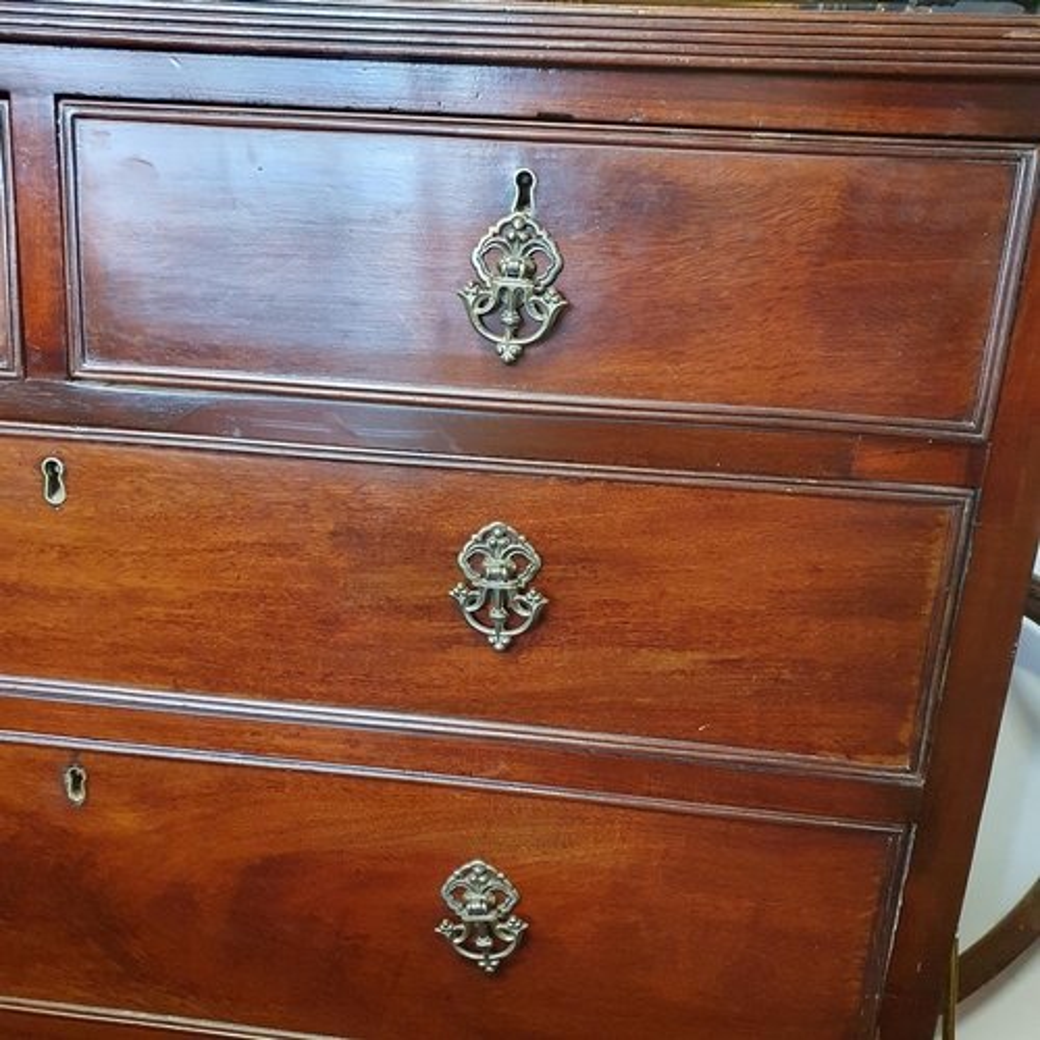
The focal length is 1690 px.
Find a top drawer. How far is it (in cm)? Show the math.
Position in the image: (629, 244)
Edge pixels: (71, 236), (1011, 286)
Size in pixels = √((1011 - 71)² + (286 - 236)²) = 941 px
Real size ≈ 45.0 cm
Depth = focal length × real size / size in pixels = 1690 × 45.0 / 941 = 80.8 cm
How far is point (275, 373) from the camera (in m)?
0.84
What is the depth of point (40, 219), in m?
0.82
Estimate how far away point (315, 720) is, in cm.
89.0
